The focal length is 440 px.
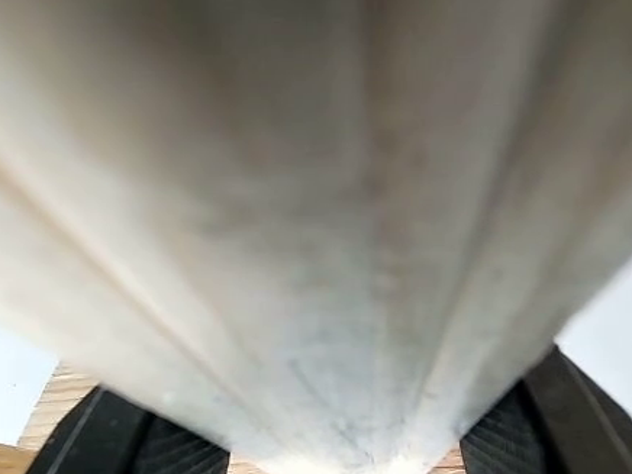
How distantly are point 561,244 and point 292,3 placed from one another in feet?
0.123

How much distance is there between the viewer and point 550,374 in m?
0.062

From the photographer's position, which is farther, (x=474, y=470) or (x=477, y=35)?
(x=474, y=470)

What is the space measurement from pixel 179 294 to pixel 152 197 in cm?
1.3

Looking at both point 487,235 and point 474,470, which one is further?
point 474,470

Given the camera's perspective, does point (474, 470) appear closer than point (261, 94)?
No

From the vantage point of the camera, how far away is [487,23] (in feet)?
0.116

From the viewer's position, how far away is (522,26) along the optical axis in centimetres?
3.6

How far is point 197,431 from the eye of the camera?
0.231 feet

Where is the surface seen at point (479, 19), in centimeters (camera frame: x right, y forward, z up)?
(1.3, 3.5, 1.7)

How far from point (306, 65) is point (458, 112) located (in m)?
0.014

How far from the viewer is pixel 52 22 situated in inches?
1.41

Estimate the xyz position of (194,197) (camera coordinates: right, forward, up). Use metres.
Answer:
(-0.012, 0.044, 0.004)

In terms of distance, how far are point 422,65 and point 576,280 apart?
35mm

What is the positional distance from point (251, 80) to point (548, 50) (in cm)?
2.5

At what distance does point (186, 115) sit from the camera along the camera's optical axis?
0.039 m

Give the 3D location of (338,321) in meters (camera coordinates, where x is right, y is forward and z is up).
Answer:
(0.003, 0.054, -0.011)

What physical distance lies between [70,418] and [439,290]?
54 millimetres

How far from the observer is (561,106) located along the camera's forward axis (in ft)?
0.129

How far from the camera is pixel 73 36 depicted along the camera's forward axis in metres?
0.036

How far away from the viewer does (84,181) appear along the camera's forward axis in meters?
0.043
